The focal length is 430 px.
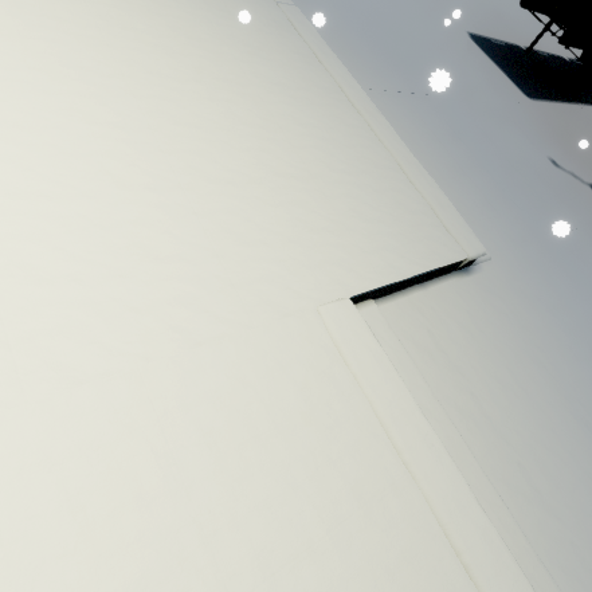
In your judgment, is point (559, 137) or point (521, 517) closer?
point (521, 517)

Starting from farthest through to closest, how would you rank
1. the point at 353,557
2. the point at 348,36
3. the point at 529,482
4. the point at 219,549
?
1. the point at 348,36
2. the point at 529,482
3. the point at 353,557
4. the point at 219,549

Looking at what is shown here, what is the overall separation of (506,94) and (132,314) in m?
8.90

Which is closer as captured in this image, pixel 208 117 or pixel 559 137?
pixel 208 117

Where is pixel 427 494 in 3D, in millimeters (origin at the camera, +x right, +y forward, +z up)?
(821, 2639, -1224)

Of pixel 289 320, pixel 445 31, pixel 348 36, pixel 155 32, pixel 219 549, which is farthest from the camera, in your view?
pixel 445 31

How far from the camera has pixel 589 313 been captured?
5072 millimetres

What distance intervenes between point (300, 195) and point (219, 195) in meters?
0.73

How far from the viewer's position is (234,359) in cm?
267

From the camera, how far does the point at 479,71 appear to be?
8.45 metres

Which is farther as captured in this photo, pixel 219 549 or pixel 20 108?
pixel 20 108

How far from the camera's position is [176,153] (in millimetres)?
3425

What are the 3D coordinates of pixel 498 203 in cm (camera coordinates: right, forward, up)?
(281, 569, 129)

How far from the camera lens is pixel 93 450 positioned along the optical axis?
215 cm

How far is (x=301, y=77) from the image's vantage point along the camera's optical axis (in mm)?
4842

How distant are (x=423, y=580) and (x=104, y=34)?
15.7 ft

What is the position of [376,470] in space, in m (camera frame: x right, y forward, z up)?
(0.50, 2.62, -1.06)

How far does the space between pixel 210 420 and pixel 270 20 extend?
16.5 feet

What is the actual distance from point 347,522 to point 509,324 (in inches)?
114

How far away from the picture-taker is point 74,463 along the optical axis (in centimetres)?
210

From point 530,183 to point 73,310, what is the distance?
262 inches

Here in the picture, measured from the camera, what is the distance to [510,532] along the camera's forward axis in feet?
9.69

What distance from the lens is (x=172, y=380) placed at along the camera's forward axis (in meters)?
2.47
